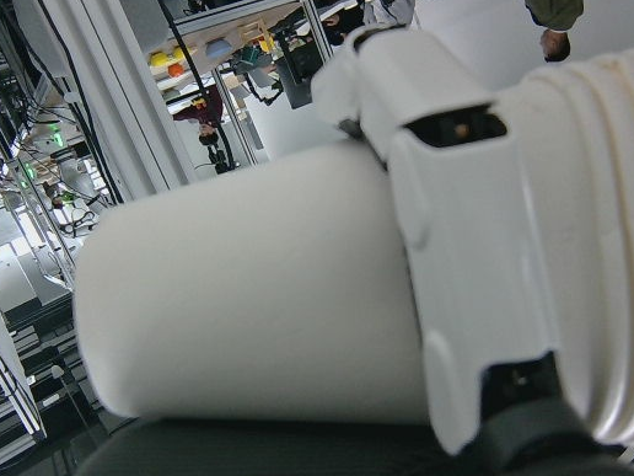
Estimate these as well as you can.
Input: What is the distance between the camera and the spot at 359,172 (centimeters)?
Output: 11.2 cm
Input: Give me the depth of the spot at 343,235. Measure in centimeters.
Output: 10.7 cm
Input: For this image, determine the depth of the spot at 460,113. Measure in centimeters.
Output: 9.1 cm
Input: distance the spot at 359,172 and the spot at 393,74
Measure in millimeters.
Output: 20 mm
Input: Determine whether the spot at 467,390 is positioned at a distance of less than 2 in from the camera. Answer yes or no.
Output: No
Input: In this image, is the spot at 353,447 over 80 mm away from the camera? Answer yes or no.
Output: Yes
